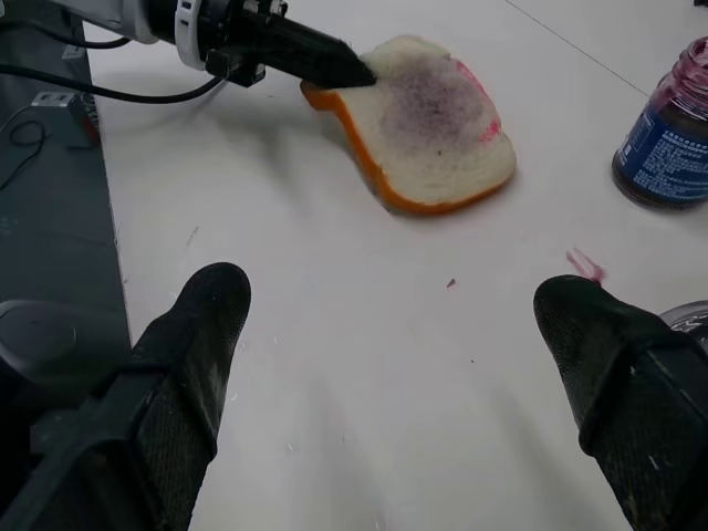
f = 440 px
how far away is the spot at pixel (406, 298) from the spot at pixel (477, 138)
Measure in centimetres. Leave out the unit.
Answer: 12.1
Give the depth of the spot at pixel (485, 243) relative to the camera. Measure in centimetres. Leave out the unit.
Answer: 25.0
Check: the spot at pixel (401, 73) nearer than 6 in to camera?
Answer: No
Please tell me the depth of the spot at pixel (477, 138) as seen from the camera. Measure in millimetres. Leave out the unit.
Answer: 278
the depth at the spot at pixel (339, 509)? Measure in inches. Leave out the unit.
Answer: 6.9
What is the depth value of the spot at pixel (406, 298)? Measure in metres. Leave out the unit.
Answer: 0.231
